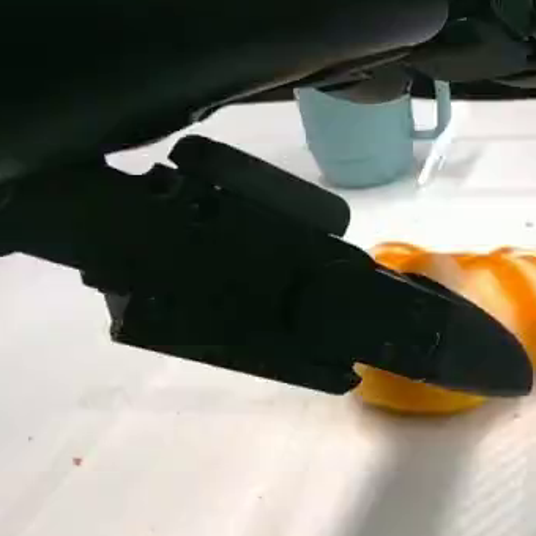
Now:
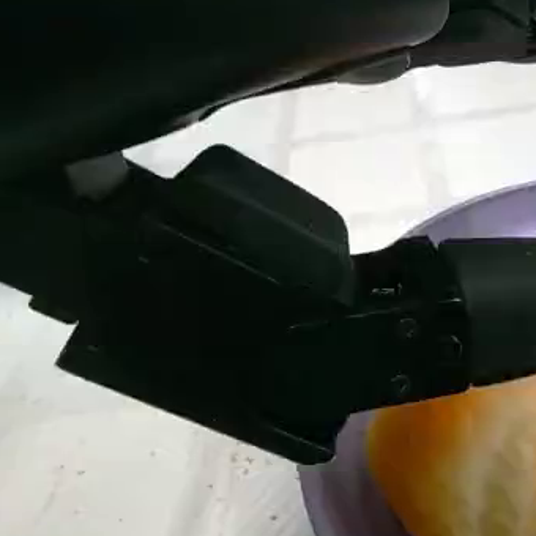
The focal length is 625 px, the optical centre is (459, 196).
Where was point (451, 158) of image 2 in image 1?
out of view
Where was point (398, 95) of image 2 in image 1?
out of view
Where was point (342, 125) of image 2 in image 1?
out of view
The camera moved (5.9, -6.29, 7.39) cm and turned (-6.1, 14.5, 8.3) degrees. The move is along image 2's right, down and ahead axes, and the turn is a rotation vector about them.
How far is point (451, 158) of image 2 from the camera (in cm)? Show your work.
Match in image 1: out of view, so can't triangulate
Depth ~ 35.1 cm
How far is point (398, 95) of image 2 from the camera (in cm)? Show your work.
Match in image 1: out of view, so can't triangulate
Depth ~ 42.5 cm
